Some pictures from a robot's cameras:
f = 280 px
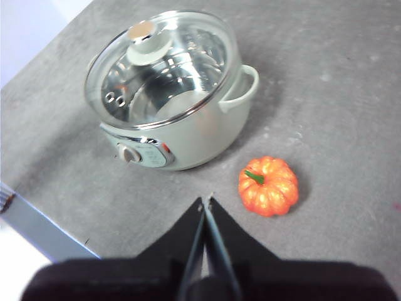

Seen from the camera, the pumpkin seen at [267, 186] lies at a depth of 14.4 inches.
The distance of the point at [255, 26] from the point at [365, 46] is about 9.0 inches.
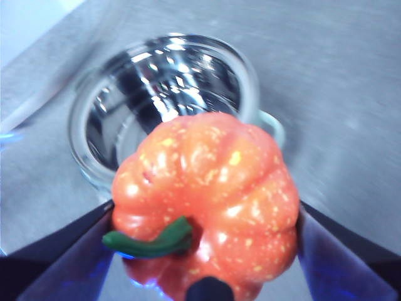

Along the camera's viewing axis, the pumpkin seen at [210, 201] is 3.7 inches out.
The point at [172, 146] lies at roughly 3.9 inches from the camera.
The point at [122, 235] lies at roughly 3.3 inches from the camera.
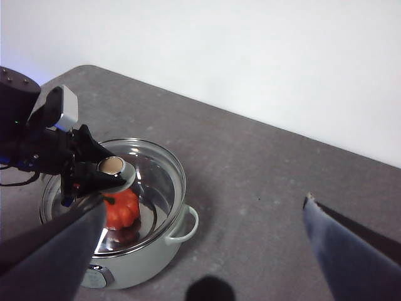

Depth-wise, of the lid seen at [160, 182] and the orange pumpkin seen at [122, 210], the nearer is the orange pumpkin.
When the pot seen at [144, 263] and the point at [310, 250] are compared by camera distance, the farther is the point at [310, 250].
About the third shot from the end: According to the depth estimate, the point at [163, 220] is 17.3 inches from the camera.
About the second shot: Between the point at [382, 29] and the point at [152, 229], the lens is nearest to the point at [152, 229].
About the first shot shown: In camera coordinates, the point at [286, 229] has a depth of 15.1 inches.
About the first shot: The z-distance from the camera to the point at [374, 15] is 21.4 inches.
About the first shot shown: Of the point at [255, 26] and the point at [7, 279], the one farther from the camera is the point at [255, 26].
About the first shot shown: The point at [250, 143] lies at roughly 18.5 inches from the camera.
